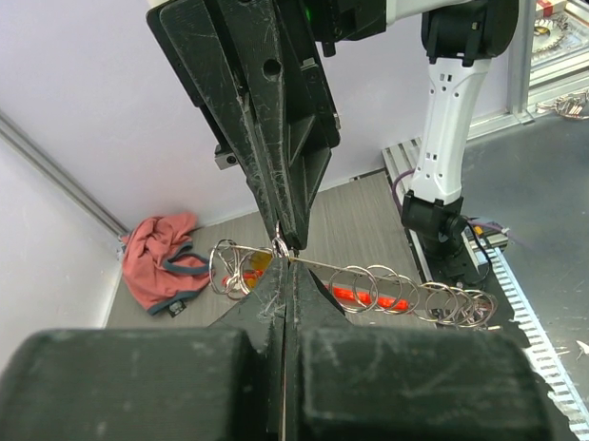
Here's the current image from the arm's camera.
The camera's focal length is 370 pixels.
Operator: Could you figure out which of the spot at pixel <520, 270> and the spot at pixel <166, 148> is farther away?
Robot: the spot at pixel <166, 148>
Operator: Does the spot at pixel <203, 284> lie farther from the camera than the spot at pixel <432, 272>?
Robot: yep
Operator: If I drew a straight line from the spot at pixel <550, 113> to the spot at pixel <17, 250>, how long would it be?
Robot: approx. 43.9 inches
